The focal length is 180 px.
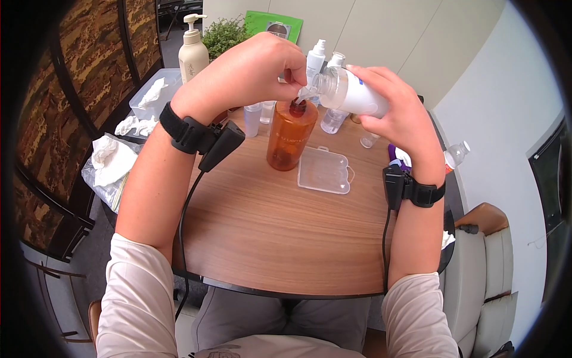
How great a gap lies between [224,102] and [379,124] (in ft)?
0.656

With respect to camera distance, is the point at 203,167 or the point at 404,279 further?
the point at 404,279

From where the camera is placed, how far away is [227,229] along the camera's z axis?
0.973 ft

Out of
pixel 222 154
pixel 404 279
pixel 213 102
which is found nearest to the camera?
pixel 213 102

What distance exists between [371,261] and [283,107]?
33.4cm

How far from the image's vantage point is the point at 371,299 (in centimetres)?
42.1

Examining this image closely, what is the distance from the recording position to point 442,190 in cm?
20.7

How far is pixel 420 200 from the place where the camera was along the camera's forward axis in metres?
0.218

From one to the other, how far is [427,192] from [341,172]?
206 millimetres

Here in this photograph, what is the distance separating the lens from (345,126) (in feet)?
1.616

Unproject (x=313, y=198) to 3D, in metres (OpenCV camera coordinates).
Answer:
(0.040, 0.038, 0.361)

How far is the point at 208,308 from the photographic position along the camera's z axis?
0.321 meters

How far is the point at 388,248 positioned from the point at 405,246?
0.048m

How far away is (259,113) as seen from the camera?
34.6 cm

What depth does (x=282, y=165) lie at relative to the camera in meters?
0.371

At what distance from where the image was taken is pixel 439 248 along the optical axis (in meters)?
0.231

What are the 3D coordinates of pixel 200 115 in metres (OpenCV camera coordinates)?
(-0.092, -0.063, 0.158)

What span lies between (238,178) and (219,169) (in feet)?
0.149

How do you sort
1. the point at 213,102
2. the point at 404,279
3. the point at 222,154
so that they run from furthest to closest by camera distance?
the point at 404,279 > the point at 222,154 > the point at 213,102

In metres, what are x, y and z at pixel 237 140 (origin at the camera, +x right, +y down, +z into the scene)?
(-0.068, -0.047, 0.212)

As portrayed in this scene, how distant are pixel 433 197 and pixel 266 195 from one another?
0.287 meters
